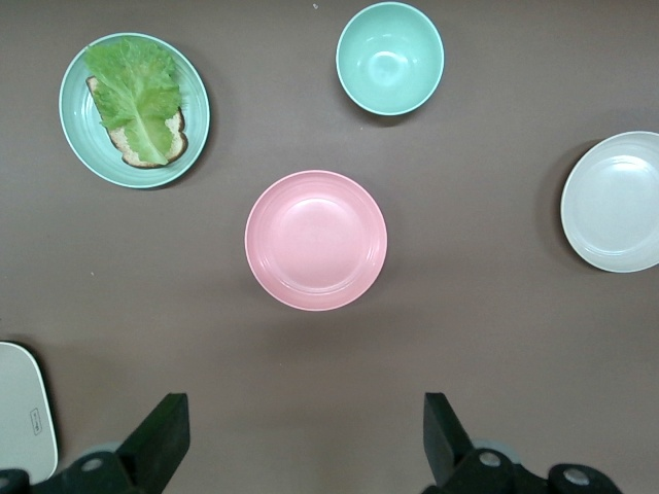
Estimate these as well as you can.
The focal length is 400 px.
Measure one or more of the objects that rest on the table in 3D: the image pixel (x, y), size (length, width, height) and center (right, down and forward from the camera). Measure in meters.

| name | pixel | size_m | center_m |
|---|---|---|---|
| mint green plate | [79, 117] | [0.201, 0.197, 0.021] | [-0.264, -0.184, 0.547] |
| pink plate | [315, 240] | [0.195, 0.191, 0.022] | [-0.018, -0.008, 0.570] |

